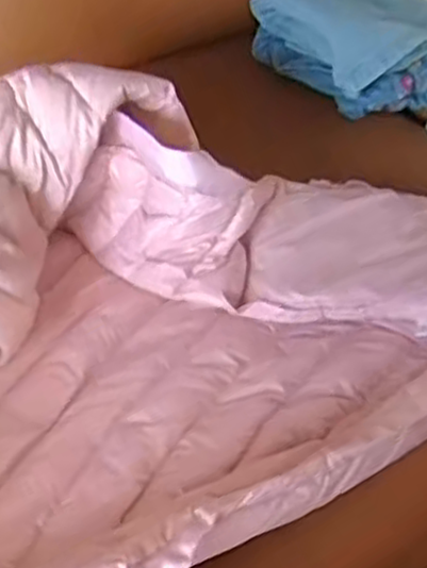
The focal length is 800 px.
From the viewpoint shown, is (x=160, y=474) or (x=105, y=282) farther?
(x=105, y=282)

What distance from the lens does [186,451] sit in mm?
528

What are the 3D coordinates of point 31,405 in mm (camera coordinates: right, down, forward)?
(-126, 85, 549)

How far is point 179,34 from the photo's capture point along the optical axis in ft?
3.253

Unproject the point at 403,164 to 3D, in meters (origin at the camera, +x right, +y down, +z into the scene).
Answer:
(0.188, -0.119, 0.816)

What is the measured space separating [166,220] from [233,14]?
478mm

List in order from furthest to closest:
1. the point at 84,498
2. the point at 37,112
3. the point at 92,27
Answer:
the point at 92,27 → the point at 37,112 → the point at 84,498

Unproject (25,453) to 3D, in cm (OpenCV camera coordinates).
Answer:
(-12.5, 11.3, 52.4)

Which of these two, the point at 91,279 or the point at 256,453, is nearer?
the point at 256,453

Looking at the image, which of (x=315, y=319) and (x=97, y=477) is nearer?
(x=97, y=477)

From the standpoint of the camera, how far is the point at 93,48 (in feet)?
3.103

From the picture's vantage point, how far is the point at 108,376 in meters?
0.573

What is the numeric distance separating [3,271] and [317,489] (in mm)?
263

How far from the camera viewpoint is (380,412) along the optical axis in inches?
20.36

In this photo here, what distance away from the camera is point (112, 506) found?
1.639ft

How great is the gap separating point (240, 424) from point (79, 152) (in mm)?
228

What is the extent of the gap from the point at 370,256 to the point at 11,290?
28.4 cm

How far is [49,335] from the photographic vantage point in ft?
1.951

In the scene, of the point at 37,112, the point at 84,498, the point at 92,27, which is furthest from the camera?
the point at 92,27

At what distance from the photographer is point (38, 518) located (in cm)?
49.4

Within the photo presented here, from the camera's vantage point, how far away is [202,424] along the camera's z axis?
1.791 ft

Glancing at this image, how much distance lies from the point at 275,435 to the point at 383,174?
0.384 m

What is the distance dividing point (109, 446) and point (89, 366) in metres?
0.073
